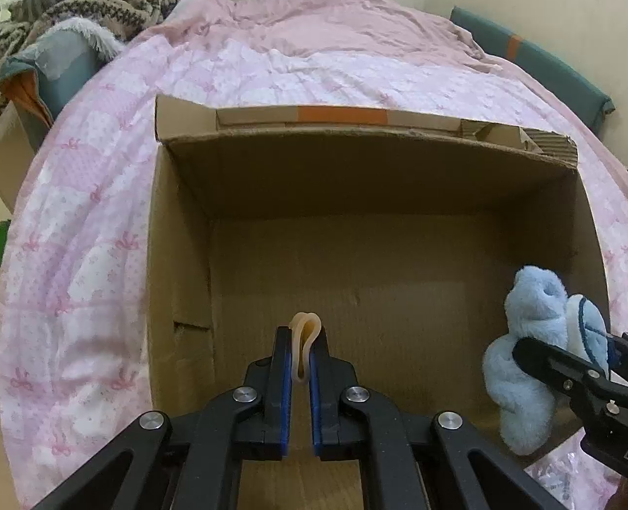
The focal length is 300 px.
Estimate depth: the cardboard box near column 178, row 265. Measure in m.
0.141
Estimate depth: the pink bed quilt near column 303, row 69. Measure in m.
0.598
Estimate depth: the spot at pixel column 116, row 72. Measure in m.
0.345
